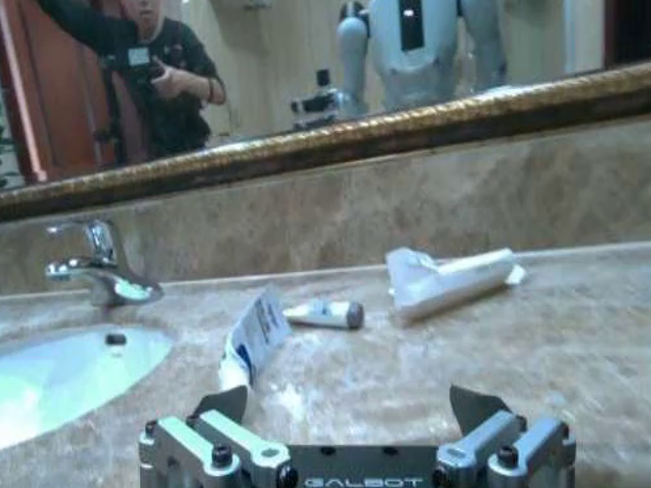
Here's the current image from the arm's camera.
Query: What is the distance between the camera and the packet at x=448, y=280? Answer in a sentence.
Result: That's 0.487 metres.
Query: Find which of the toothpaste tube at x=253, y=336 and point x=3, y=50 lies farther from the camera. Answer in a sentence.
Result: I'd go with point x=3, y=50.
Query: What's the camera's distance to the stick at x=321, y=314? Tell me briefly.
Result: Approximately 0.512 metres.
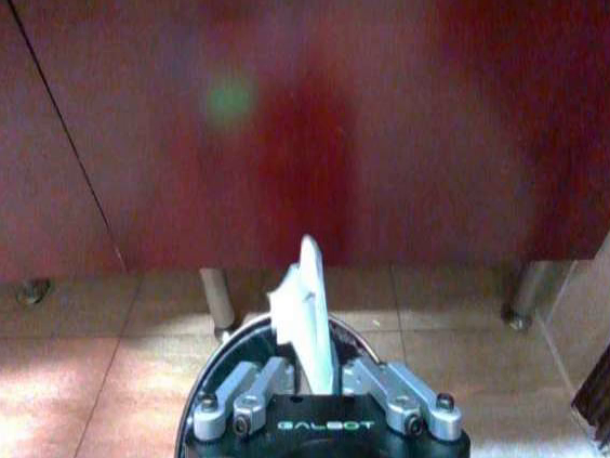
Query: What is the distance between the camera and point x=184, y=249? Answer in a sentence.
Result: That's 0.559 metres.
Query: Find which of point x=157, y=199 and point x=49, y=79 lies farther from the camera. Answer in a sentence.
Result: I'd go with point x=157, y=199.
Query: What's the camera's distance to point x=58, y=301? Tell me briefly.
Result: Approximately 0.830 metres.
